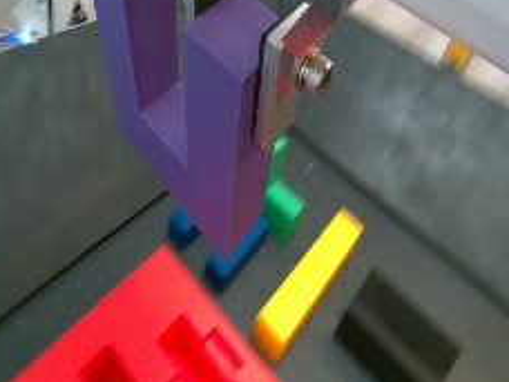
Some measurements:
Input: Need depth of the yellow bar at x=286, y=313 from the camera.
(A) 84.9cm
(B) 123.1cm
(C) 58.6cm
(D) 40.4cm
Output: (D)
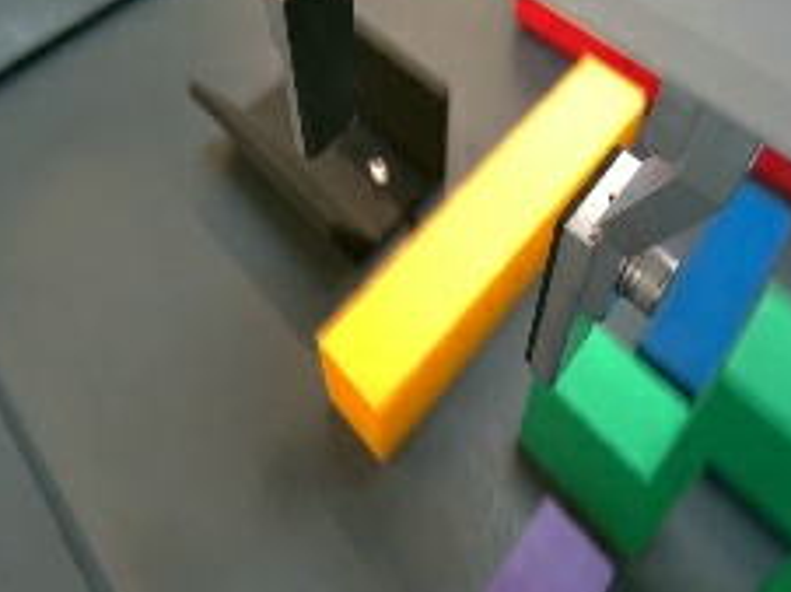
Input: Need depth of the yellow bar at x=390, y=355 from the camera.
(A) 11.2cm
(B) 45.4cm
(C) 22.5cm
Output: (C)
